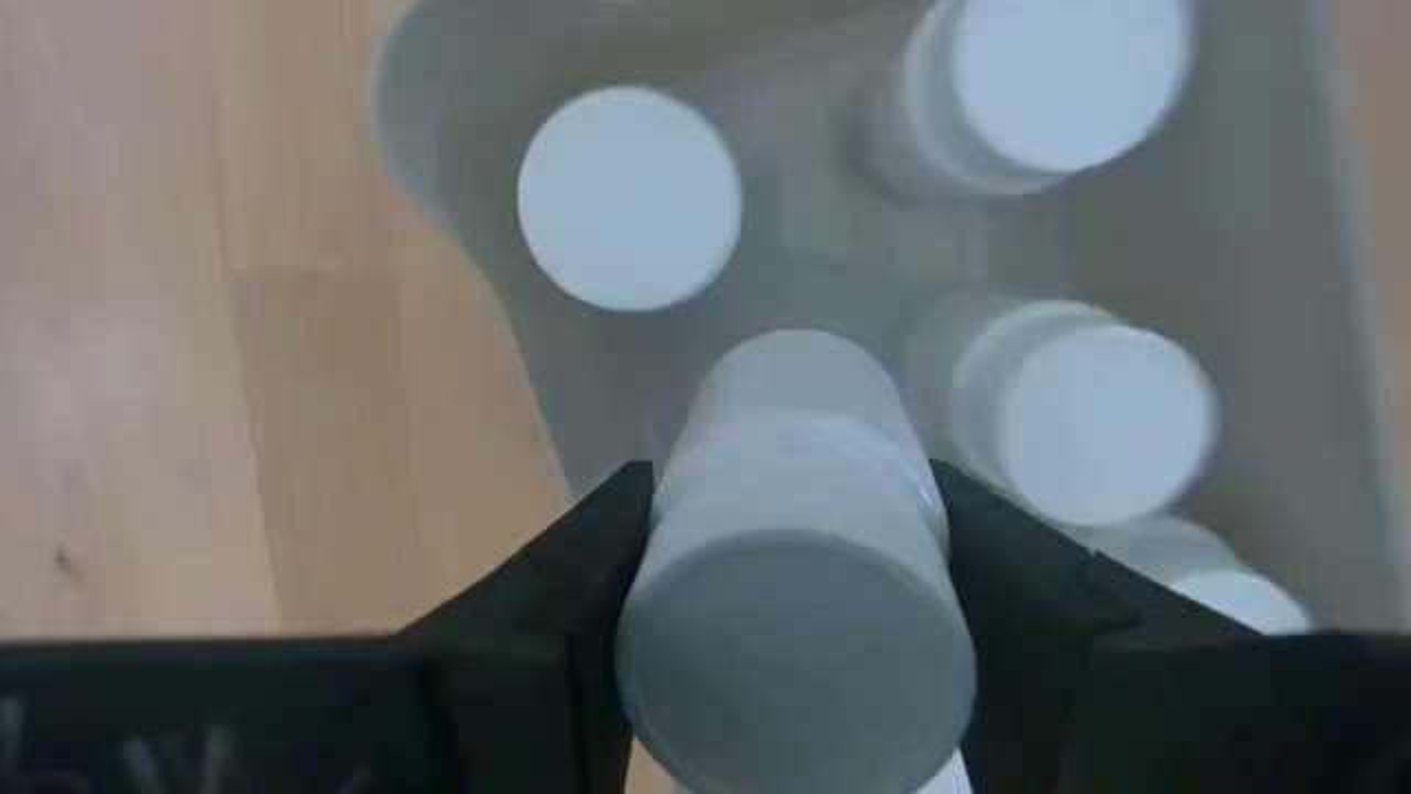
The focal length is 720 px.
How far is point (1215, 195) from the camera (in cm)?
18.4
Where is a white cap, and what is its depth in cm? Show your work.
Pixel: (629, 177)
Endpoints: (519, 198), (741, 198)
Span in the image = 741 - 519 = 222 px
Actual span ~ 3.7 cm
Depth = focal length * actual span / span in the image = 720 * 3.7 / 222 = 12.0 cm
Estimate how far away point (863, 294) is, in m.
0.191
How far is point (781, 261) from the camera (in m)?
0.190
